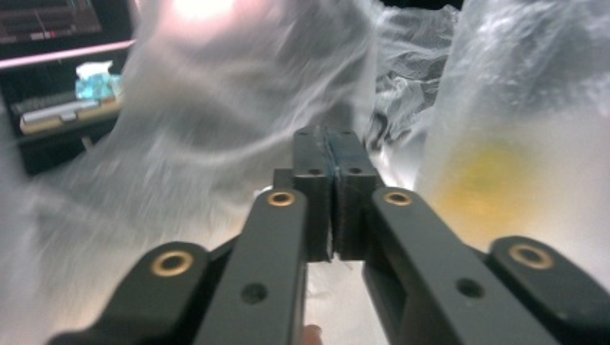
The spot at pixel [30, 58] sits 1.10 m from the camera.
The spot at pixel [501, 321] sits 0.04 m from the camera.
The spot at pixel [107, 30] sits 1.22 m from the camera.
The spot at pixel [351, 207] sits 0.09 m from the camera.
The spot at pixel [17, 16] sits 1.05 m from the camera.
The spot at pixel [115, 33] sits 1.25 m from the camera.
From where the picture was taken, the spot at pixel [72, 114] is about 0.92 m away.
